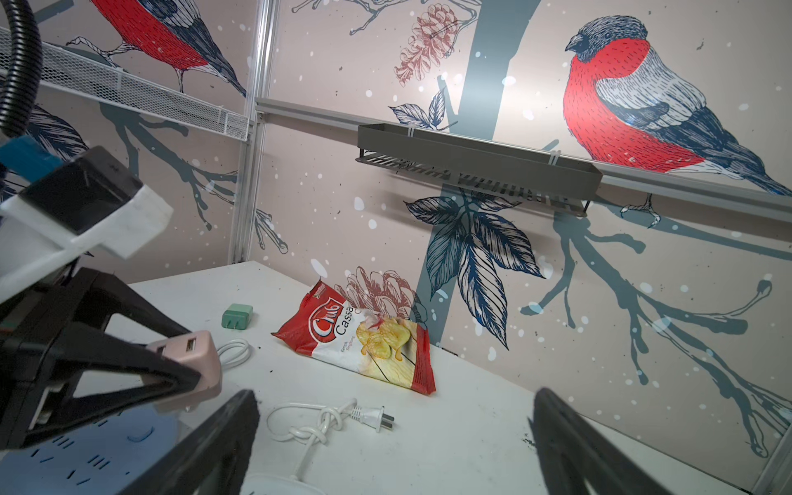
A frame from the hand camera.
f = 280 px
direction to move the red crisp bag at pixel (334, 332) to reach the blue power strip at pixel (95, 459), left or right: left
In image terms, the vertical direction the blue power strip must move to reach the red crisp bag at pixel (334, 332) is up.
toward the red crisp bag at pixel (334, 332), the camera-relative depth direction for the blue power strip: farther
